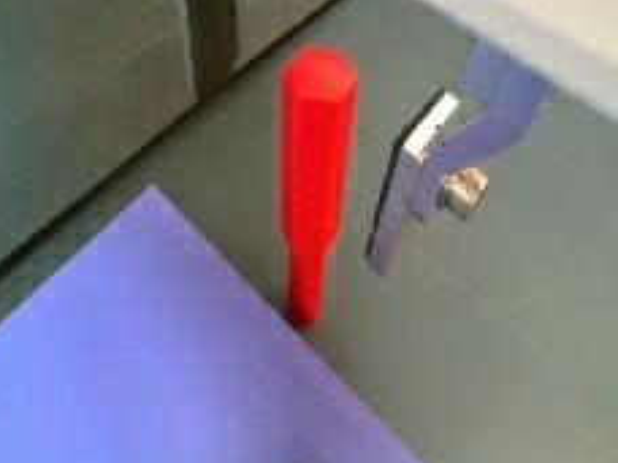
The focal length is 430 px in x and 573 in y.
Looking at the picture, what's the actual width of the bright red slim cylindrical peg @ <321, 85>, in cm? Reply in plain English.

The estimated width of the bright red slim cylindrical peg @ <321, 85> is 2 cm.

